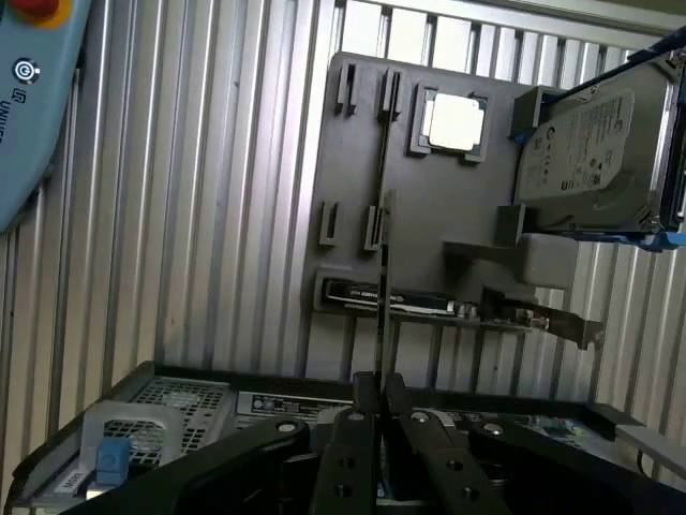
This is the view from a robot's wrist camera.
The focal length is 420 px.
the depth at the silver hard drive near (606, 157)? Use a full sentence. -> Measured from the camera, the silver hard drive near (606, 157) is 258 mm away.
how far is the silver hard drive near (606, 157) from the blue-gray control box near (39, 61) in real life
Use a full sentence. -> The straight-line distance between the blue-gray control box near (39, 61) and the silver hard drive near (606, 157) is 379 mm.
